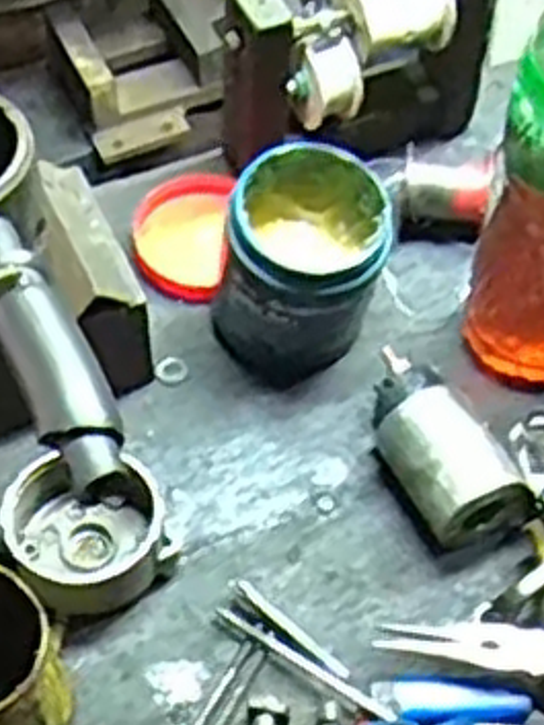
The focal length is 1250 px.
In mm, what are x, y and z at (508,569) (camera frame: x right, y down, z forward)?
(125, 110, 660)

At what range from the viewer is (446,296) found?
2.459 ft

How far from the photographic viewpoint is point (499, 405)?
0.737 m

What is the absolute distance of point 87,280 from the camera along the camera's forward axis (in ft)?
2.152

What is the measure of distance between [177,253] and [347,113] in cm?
13.3

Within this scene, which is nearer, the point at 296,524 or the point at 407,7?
the point at 296,524

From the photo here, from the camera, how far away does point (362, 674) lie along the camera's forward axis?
2.048 feet

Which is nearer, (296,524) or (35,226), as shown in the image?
(35,226)

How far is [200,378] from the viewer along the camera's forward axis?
2.363 feet

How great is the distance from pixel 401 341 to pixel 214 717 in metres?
0.257

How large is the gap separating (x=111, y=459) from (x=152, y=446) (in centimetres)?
26.7

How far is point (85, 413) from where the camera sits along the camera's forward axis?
1.444ft

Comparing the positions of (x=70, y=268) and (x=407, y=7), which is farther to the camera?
(x=407, y=7)

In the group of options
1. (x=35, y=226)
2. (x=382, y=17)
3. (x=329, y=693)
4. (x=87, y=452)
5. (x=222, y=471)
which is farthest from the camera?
(x=382, y=17)

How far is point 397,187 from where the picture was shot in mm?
766

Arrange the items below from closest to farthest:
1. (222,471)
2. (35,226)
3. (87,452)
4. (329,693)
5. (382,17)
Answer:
(87,452) → (35,226) → (329,693) → (222,471) → (382,17)

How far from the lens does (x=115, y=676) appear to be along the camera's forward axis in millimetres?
620

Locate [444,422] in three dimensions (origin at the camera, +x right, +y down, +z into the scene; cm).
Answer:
(9.1, 3.2, 66.2)

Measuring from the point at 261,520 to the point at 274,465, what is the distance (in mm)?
36

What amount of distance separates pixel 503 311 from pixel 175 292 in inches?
7.69

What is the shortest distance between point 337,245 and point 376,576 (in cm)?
18.6

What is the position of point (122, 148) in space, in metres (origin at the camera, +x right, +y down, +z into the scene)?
(-0.119, -0.168, 1.007)

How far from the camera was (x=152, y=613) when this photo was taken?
644 mm
